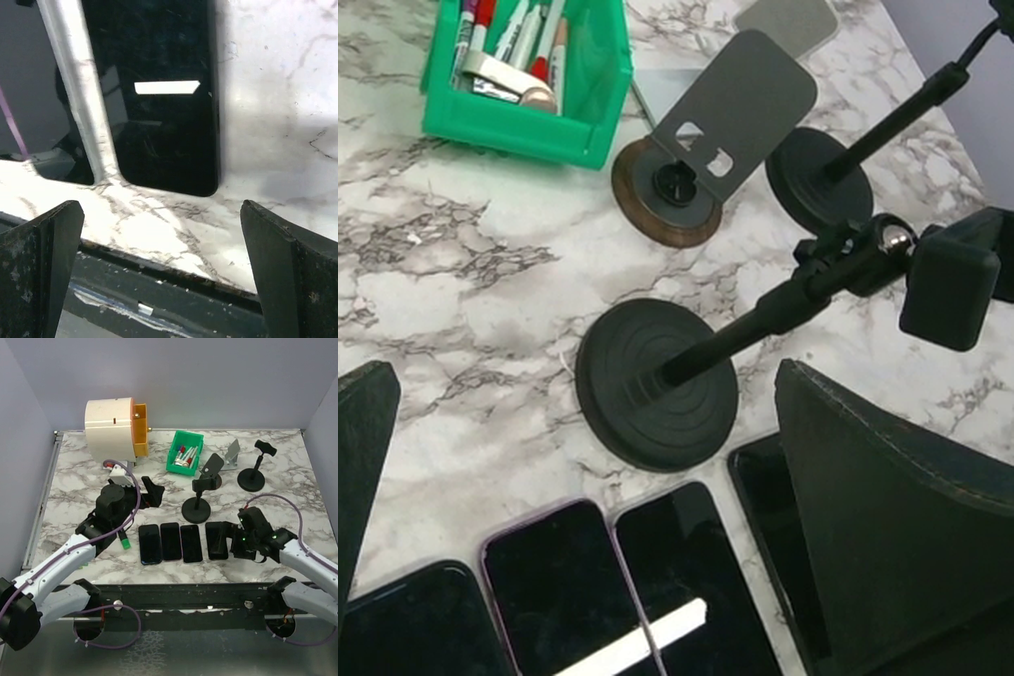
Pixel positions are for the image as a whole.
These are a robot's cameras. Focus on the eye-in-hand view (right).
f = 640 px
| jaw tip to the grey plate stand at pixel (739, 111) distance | 12.0 inches. |
